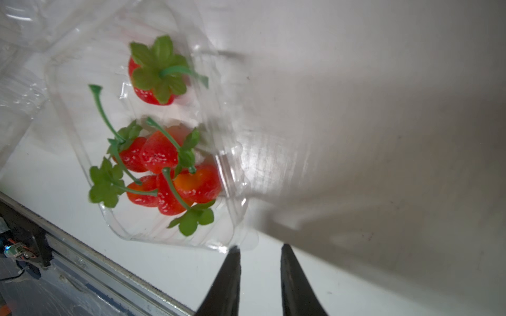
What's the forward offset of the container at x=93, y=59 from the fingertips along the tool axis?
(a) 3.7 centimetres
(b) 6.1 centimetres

(b) 6.1 centimetres

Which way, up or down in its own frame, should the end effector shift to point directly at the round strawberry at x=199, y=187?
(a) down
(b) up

(b) up

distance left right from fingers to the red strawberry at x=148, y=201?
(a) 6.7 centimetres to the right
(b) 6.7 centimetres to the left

(b) 6.7 centimetres to the left

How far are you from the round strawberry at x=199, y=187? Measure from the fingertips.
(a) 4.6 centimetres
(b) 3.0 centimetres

(a) 4.6 centimetres

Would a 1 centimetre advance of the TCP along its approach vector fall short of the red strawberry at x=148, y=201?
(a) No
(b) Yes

(b) Yes

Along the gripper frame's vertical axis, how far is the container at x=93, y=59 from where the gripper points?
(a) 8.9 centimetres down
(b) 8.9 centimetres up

(b) 8.9 centimetres up

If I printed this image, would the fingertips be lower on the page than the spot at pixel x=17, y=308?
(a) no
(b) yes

(a) no

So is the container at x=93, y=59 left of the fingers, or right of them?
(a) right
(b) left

(b) left

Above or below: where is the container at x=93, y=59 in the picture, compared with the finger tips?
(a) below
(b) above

(b) above

